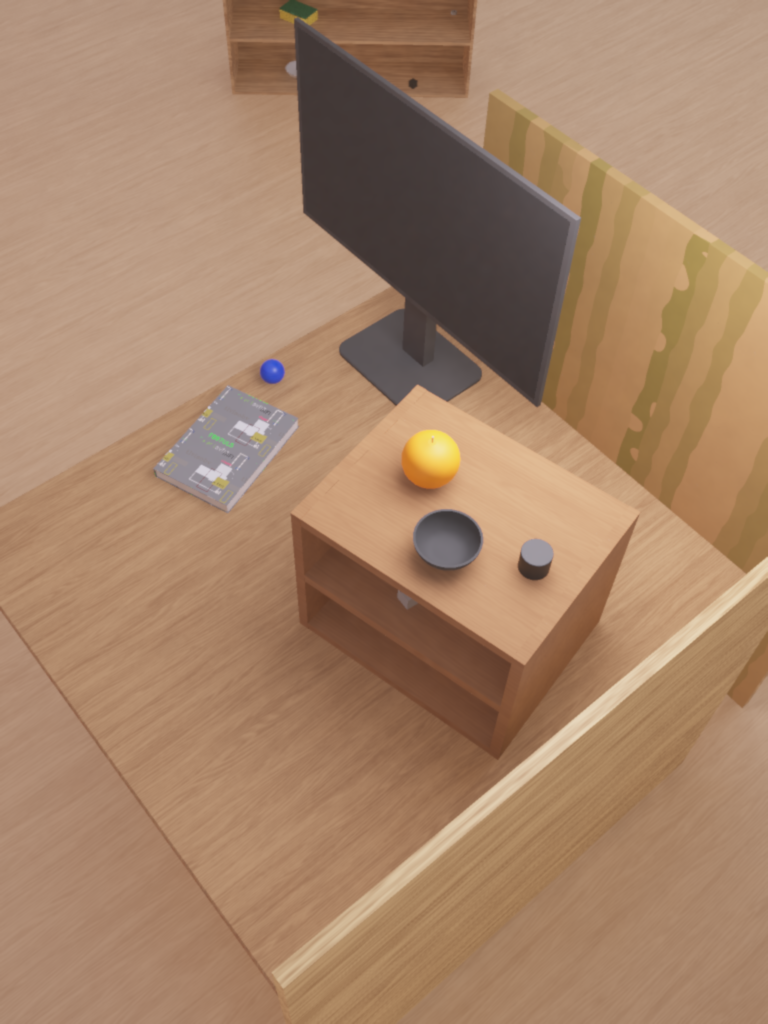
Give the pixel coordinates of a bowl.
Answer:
(447, 539)

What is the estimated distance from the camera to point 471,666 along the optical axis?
4.553ft

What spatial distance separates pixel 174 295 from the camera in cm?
288.5

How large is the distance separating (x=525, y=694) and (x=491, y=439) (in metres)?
0.34

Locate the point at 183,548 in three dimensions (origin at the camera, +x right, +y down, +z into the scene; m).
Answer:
(-0.309, 0.056, 1.660)

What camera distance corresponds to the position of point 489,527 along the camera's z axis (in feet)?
4.44

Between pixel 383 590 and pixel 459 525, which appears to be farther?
pixel 383 590

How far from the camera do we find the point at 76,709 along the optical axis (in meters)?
1.50

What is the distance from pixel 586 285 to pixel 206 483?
29.95 inches

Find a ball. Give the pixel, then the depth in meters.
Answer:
(272, 371), 1.826 meters

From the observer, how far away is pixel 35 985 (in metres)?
1.89

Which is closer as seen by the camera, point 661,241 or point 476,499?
point 476,499

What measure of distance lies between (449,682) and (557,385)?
829 millimetres

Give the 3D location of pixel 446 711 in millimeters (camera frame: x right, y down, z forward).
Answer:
(87, 277, 1495)

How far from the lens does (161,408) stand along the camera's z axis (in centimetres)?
265.6

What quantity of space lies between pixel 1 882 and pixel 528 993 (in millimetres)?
980

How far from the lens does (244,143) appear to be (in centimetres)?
327.0

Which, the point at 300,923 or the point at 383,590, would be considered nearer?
the point at 300,923

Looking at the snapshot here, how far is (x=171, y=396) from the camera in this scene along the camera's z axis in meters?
2.68
